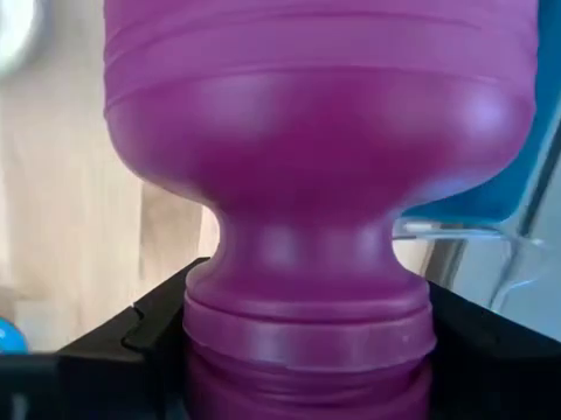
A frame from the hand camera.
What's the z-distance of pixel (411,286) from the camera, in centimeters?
7.0 centimeters, roughly.
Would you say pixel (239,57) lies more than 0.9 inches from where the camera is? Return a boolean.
True
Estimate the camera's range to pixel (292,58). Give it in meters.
I'd say 0.054 meters.
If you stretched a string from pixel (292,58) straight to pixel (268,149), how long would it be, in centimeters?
Roughly 1.3 centimeters in a straight line.
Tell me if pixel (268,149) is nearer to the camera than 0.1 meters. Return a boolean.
True
